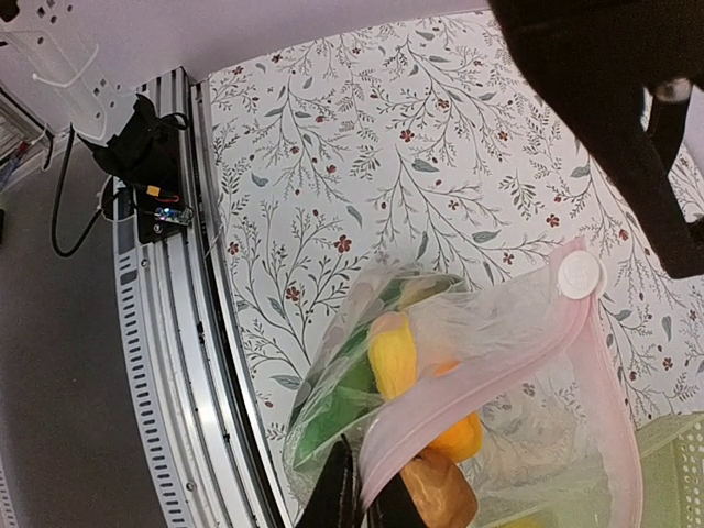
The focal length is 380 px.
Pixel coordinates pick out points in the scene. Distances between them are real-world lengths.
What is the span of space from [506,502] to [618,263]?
0.300m

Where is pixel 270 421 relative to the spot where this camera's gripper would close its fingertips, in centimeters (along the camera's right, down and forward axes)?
(-8.8, 11.4, 26.5)

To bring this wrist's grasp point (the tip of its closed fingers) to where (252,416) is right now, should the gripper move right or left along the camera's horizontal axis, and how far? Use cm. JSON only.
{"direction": "left", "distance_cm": 10.8}

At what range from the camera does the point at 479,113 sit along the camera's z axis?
452 mm

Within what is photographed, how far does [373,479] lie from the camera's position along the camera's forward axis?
0.236ft

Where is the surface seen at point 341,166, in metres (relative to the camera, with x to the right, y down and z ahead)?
(-0.014, -0.114, 0.441)

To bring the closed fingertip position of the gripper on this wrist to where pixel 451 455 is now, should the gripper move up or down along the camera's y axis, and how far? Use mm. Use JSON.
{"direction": "down", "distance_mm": 65}

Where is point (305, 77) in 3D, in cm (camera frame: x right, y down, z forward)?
(-7.0, -26.6, 49.5)

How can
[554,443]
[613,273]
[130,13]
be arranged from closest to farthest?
[554,443] < [613,273] < [130,13]

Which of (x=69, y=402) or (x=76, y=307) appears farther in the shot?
(x=76, y=307)

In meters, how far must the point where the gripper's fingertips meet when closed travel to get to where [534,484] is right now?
0.324

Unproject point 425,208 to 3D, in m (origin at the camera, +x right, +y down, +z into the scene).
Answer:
(0.081, -0.060, 0.416)

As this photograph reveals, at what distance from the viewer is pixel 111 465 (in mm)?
348

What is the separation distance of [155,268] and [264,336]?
6.66 inches

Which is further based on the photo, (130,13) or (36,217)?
(36,217)

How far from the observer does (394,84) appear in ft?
1.565

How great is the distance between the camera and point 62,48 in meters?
0.199

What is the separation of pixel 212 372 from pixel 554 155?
0.491 m

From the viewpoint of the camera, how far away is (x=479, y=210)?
41.0 cm

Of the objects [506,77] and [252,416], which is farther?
[506,77]

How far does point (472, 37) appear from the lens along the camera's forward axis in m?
0.500

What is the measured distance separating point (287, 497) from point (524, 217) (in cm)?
40.4

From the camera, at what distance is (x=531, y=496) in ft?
0.959

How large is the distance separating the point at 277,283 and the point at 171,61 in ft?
1.448

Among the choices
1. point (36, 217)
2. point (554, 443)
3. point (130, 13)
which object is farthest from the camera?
point (36, 217)

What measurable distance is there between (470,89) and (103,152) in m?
0.466

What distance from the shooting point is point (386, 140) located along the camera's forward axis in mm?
448
